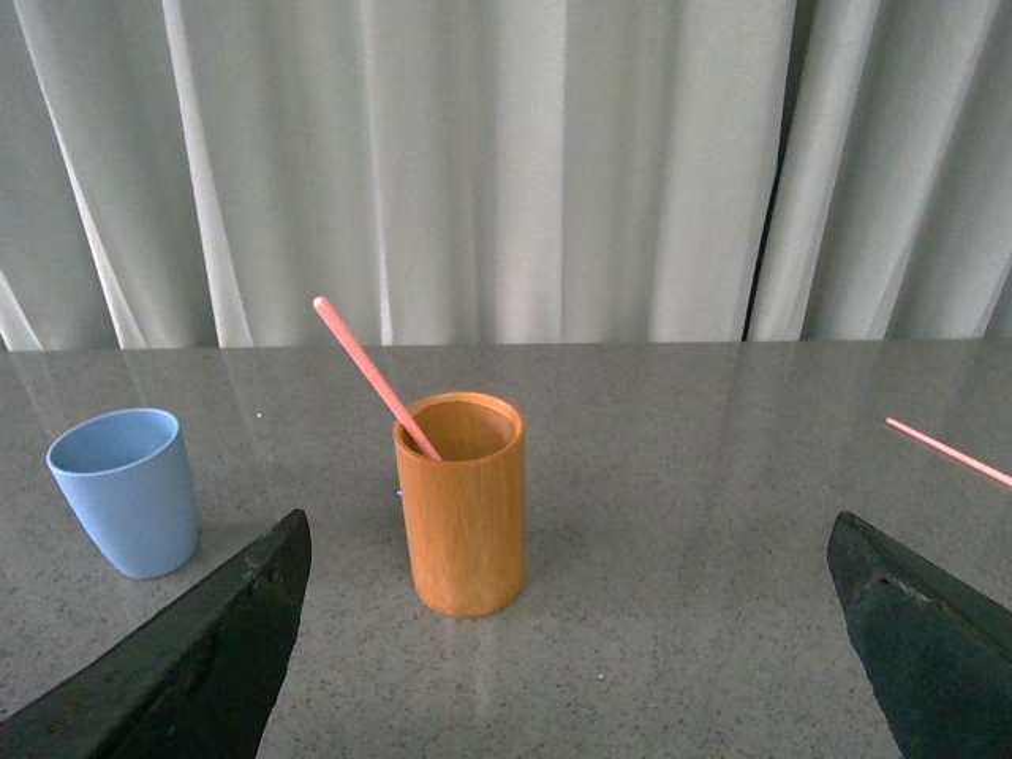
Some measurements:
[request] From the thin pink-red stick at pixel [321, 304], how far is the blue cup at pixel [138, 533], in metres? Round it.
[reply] 0.23
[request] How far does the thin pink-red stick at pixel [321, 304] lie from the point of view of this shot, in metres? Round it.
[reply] 0.31
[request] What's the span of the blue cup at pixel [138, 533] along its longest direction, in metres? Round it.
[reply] 0.12
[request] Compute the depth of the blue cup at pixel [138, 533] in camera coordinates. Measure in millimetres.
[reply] 412
